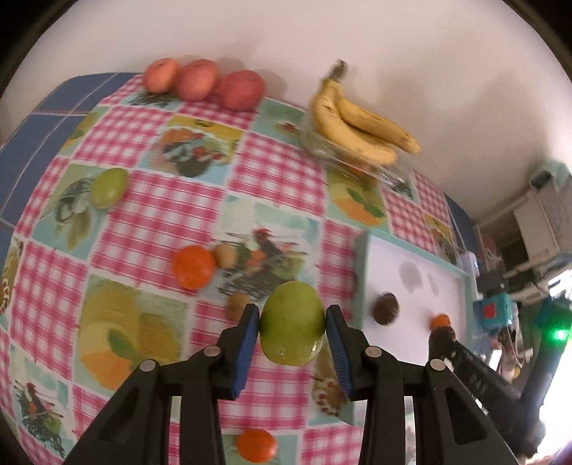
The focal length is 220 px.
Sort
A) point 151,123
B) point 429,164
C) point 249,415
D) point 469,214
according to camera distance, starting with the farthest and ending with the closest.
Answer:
point 469,214 → point 429,164 → point 151,123 → point 249,415

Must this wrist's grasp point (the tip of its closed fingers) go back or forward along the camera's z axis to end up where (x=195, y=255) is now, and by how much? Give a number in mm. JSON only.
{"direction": "forward", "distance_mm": 41}

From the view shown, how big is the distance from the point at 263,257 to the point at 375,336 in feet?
0.540

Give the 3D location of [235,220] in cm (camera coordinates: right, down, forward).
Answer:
(-5.9, -3.4, 23.0)

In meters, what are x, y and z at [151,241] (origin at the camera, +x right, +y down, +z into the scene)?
(-0.137, -0.010, 0.188)

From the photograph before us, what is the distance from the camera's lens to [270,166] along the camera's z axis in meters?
0.272

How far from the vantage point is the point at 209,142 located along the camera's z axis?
0.826 ft

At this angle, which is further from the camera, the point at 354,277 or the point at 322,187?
the point at 322,187

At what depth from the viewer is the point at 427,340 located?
0.270 meters

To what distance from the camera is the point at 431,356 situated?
149 millimetres

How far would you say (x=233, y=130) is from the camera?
0.909ft

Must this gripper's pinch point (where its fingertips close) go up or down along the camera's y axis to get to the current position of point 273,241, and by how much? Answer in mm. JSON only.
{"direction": "up", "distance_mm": 46}

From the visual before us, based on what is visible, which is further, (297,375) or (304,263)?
(304,263)

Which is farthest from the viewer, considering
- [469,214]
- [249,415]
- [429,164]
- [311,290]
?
[469,214]

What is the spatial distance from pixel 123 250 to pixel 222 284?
0.110m

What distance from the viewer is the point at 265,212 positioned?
24.5 cm

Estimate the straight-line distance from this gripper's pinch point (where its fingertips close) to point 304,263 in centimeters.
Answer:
11.7

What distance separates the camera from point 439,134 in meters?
0.354

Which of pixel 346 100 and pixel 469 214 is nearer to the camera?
pixel 346 100

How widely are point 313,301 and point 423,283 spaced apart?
27.8 cm

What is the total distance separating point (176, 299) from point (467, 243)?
65.8cm

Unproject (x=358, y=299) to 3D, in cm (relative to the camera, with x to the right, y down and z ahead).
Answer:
(7.5, 5.2, 23.1)

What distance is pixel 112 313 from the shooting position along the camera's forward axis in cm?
14.9

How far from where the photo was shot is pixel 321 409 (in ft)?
0.622

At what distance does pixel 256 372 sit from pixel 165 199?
0.659ft

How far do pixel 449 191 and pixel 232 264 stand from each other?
613 mm

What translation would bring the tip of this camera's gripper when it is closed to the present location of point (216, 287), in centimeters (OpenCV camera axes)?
(-7.0, -0.1, 6.9)
